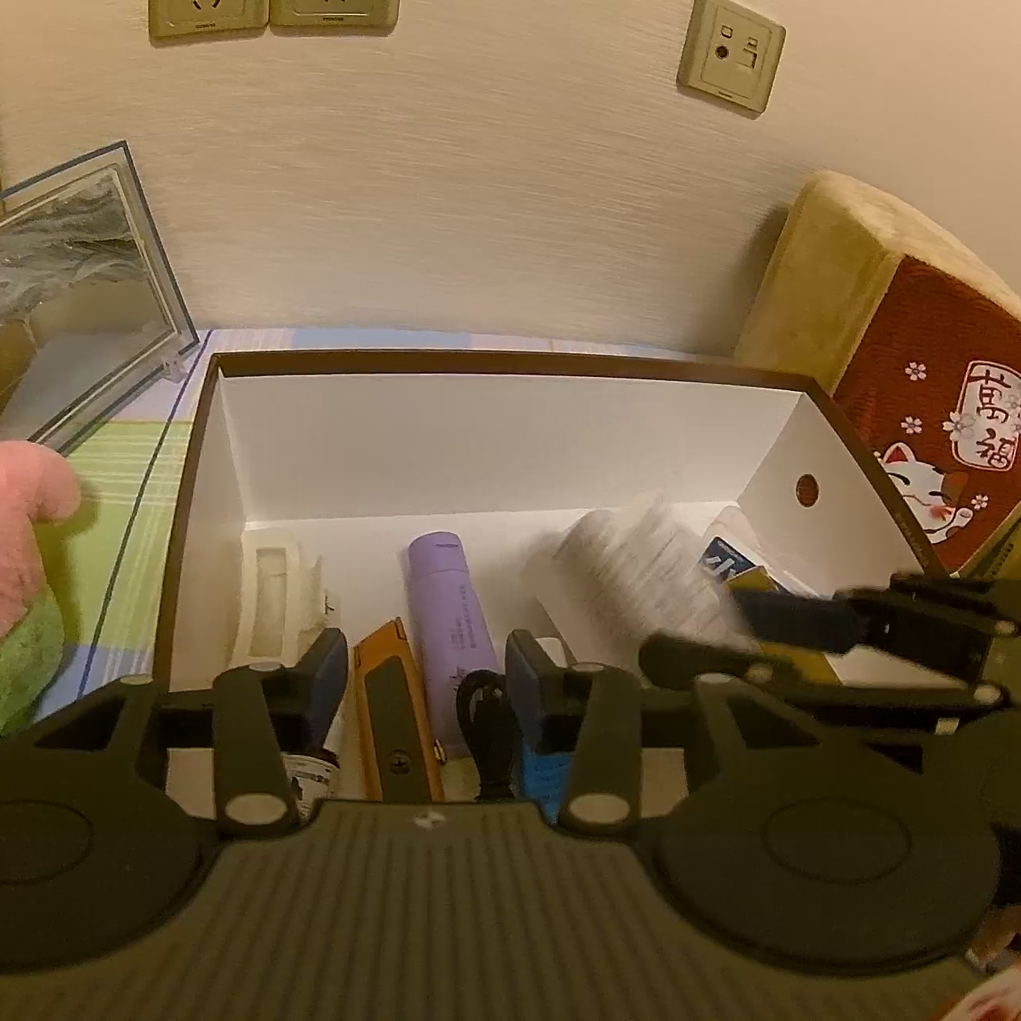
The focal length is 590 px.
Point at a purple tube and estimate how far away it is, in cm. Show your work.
Pixel: (446, 615)
Edge pixels: (419, 649), (489, 636)
Size in pixels = √((489 − 419)² + (649 − 636)²) = 71 px
True size ≈ 3.5 cm
Depth = focal length × true size / size in pixels = 590 × 3.5 / 71 = 29.1 cm
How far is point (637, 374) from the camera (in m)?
0.284
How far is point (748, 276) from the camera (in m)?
0.463
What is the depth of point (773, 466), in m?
0.344
